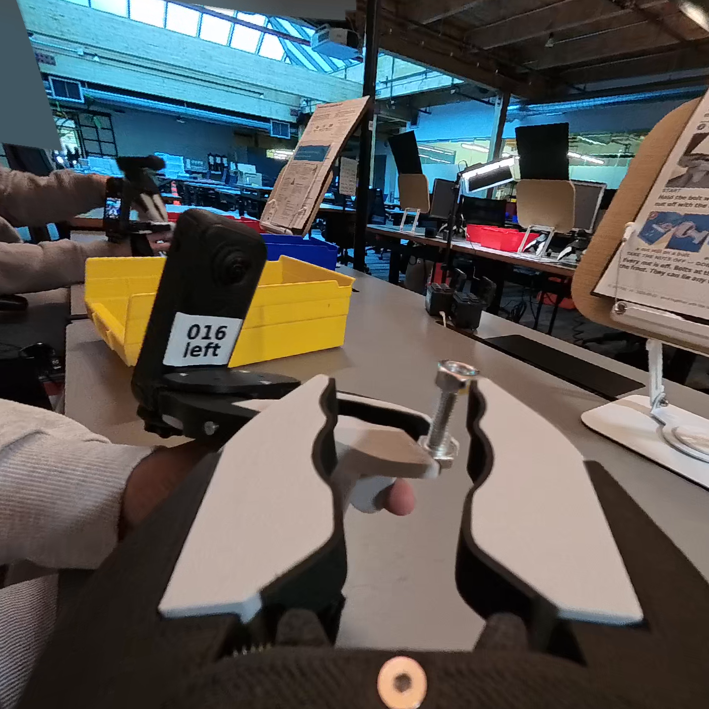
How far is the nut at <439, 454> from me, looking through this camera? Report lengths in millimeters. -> 158mm.
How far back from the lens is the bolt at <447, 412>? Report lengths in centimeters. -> 15.2cm.
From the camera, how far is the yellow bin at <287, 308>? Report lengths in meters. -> 0.549m.
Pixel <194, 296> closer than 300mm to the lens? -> Yep.
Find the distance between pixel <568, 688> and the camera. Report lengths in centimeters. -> 4.2cm.
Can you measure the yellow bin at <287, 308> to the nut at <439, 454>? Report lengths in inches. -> 16.5in.
